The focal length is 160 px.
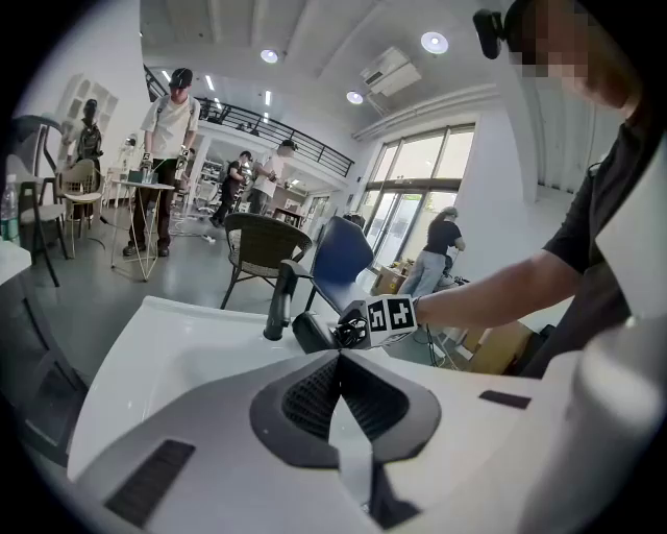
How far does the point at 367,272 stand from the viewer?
3.719 meters

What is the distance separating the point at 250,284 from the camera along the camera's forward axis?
1.427 m

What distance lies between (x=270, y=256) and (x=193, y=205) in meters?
4.968

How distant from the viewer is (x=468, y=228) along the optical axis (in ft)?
6.675

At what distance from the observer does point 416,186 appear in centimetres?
333.1

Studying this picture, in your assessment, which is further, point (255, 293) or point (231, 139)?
point (231, 139)

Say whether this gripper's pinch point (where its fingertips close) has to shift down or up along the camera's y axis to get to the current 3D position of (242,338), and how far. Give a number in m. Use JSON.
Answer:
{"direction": "down", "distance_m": 0.096}

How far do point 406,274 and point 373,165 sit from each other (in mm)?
4266

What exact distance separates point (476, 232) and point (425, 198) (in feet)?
5.214

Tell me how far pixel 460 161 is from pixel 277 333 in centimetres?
427.5

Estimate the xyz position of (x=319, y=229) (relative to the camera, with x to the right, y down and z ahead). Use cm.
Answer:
(-54.0, -134.2, 555.5)

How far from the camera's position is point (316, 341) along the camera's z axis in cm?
30.5

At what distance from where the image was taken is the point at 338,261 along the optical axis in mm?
960

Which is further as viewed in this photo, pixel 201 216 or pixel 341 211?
pixel 341 211

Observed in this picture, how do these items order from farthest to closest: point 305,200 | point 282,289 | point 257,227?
point 305,200, point 257,227, point 282,289

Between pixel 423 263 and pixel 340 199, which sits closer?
pixel 423 263

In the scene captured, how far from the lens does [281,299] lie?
0.264m

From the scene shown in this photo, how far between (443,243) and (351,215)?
10.642 feet

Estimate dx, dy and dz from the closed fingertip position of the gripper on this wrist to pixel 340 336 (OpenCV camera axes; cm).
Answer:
(0.6, 11.9, 26.2)

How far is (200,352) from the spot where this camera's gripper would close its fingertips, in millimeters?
293

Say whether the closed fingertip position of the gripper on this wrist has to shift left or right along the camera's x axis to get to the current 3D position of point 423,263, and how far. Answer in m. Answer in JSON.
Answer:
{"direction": "right", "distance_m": 1.036}

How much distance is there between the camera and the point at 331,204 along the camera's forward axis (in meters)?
5.778

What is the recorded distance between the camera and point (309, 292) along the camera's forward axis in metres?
1.682

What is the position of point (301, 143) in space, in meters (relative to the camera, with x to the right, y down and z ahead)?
(-1.121, -4.252, 4.528)

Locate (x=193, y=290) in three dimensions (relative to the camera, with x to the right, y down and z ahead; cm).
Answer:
(-112.3, 18.5, 100.0)

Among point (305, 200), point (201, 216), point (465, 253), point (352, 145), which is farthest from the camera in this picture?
point (305, 200)

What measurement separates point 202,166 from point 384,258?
20.681ft
